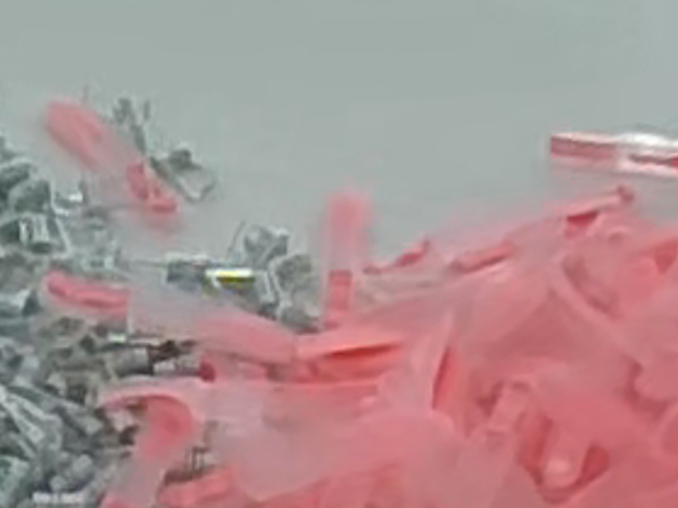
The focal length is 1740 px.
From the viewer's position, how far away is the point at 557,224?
0.532 m

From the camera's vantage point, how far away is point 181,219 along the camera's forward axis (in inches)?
22.02

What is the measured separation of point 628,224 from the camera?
1.750ft

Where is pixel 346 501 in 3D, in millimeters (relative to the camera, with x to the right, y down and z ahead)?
(2, 63, 439)

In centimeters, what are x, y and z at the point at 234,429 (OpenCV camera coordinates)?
(-2.8, 4.8, 47.0)

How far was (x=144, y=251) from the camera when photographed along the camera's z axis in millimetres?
550

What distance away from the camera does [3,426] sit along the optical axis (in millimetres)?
458

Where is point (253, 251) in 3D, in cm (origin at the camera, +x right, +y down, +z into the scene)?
(-2.7, -0.1, 54.8)

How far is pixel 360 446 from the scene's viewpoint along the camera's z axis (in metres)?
0.450

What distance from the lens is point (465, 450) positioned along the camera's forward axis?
0.453m

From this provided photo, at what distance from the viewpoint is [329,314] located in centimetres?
51.8

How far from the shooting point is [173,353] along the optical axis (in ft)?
1.647
